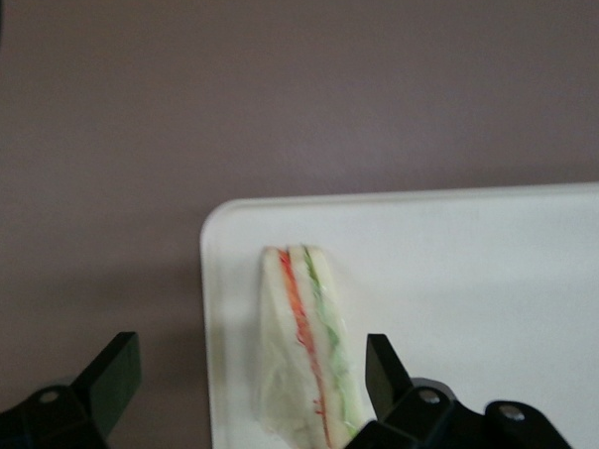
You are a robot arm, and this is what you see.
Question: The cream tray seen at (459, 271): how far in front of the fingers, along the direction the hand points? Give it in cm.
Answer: 16.1 centimeters

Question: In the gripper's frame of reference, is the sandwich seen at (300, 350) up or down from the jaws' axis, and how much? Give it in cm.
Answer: down 6.3 centimeters

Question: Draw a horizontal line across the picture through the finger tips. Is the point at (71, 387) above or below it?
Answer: below

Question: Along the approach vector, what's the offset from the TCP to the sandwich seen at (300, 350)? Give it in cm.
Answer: 10.6 centimeters

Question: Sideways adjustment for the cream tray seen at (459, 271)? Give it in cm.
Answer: right 16.3 centimeters

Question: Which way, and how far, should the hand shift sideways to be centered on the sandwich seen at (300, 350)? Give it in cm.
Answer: right 2.5 centimeters

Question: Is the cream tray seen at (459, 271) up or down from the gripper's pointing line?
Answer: down

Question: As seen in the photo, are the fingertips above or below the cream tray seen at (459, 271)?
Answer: below

